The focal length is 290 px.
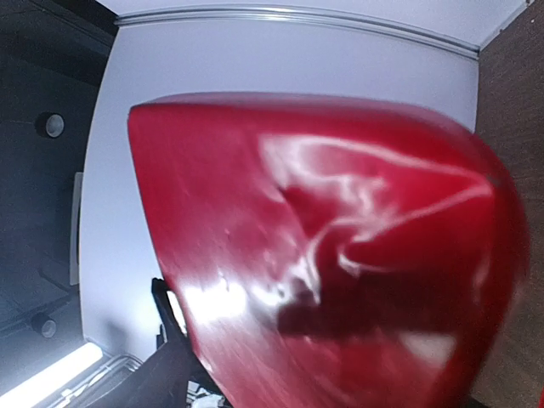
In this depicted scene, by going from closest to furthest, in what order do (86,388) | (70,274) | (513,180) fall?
1. (513,180)
2. (86,388)
3. (70,274)

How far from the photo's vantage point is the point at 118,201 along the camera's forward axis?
0.677 metres

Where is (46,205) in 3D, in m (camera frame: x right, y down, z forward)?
(-1.972, 0.029, 1.932)

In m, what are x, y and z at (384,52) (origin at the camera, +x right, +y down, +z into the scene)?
(0.234, -0.322, 0.535)

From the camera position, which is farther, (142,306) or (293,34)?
(142,306)

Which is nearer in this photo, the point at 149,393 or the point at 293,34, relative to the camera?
the point at 149,393

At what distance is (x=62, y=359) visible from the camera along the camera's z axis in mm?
522

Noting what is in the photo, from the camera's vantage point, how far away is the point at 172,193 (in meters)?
0.118

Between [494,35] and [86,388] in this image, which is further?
[86,388]

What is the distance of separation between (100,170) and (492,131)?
89.6 centimetres

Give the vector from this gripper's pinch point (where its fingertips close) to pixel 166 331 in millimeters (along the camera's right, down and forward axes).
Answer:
(-85, 44, 100)

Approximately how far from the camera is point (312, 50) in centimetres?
56.4

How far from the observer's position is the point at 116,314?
0.712 meters

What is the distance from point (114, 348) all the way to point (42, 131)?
1481 mm

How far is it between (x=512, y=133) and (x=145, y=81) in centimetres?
78.2

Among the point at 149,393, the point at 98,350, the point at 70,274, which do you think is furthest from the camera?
the point at 70,274

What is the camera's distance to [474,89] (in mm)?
489

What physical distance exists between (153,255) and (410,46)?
777 millimetres

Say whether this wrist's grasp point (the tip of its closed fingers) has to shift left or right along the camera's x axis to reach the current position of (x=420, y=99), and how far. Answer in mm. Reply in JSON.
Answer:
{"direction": "right", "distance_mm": 298}

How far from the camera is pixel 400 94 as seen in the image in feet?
1.748

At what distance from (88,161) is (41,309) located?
207.2 centimetres

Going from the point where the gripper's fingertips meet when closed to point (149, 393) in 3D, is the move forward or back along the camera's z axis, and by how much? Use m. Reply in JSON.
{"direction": "back", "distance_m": 0.028}

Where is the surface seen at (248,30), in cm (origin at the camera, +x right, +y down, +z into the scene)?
(-6.4, -39.8, 58.6)

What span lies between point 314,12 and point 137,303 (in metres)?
0.848

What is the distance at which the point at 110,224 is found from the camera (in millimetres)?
689

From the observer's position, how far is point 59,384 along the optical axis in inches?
18.20

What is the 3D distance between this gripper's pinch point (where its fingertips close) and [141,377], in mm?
48
